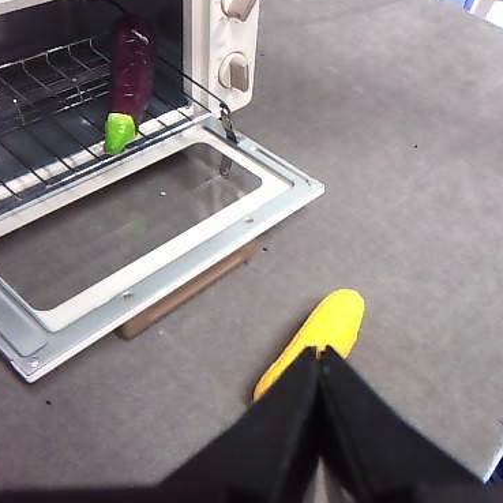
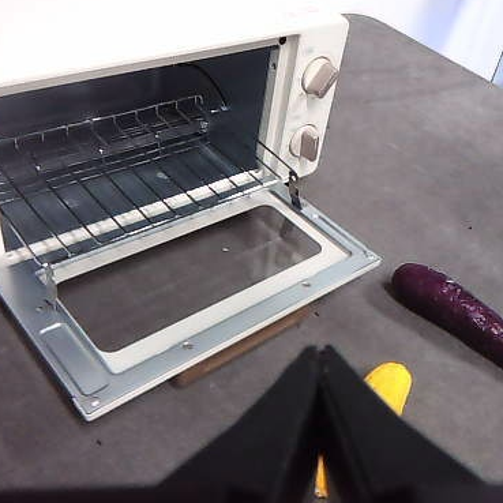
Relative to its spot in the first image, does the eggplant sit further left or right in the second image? Right.
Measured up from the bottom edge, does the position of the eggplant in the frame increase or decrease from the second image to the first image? Increase.
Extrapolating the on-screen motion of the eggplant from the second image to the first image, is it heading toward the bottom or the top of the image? The top.
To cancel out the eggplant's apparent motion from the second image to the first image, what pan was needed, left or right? Left.
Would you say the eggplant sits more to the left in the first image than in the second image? Yes.
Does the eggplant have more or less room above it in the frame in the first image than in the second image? Less.
